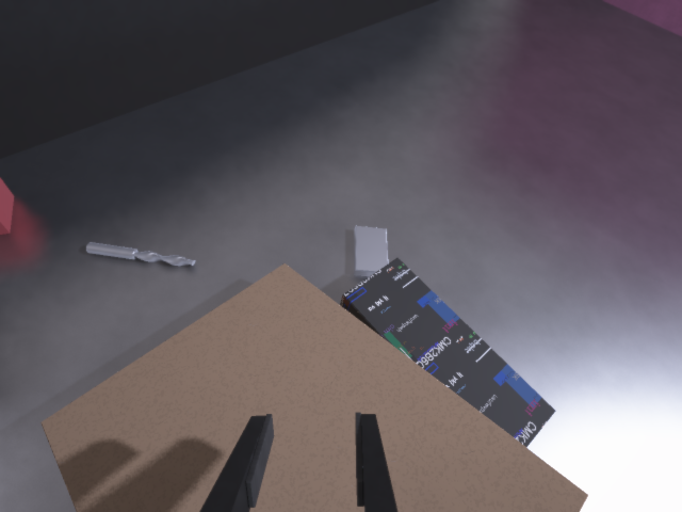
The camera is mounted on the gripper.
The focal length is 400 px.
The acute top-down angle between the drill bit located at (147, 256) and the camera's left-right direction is 5°.
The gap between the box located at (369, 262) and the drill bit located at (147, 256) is 14cm.
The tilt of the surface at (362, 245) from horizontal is 0°.
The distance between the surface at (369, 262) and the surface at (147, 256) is 18cm.
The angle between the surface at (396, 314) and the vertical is 90°.
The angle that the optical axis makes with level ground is 54°.
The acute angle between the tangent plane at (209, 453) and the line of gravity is 74°.
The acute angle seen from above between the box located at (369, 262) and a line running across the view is 89°.
